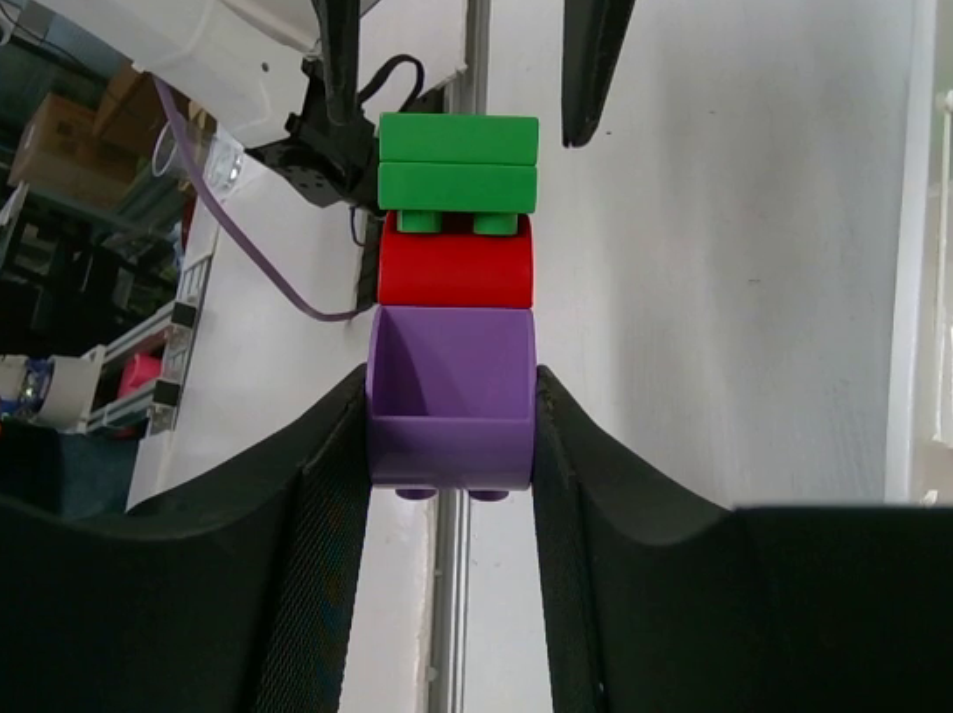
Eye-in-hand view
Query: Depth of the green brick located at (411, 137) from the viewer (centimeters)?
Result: 13.4 cm
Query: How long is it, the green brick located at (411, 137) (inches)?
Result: 1.2 in
